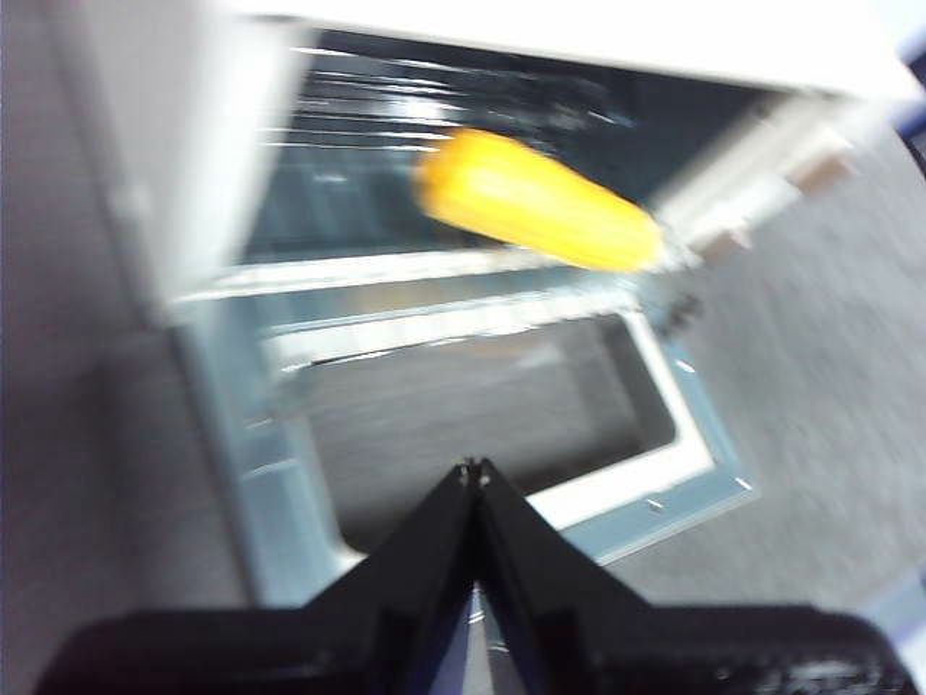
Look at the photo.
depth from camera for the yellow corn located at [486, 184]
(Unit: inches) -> It's 11 inches away.
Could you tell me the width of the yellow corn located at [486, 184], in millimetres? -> It's about 41 millimetres across.
